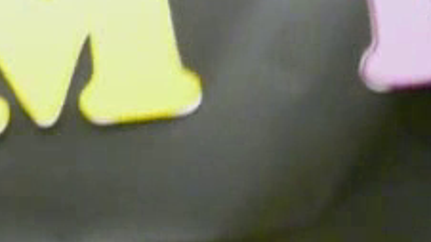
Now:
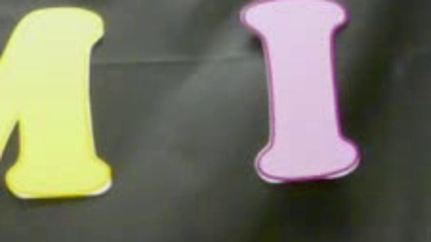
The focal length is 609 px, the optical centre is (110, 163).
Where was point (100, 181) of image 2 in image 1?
[189, 97]
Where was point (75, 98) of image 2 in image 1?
[153, 4]
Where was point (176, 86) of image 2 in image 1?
out of view
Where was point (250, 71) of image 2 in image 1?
out of view
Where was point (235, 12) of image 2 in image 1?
out of view
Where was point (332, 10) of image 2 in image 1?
out of view
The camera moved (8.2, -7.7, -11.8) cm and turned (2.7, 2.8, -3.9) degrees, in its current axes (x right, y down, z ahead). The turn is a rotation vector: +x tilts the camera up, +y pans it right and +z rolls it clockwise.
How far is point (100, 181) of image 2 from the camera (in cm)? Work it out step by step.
Match in image 1: (189, 97)
Lens distortion: too large to triangulate
Depth ≈ 87.6 cm
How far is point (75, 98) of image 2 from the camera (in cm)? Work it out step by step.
Match in image 1: (153, 4)
Lens distortion: too large to triangulate
Depth ≈ 87.2 cm
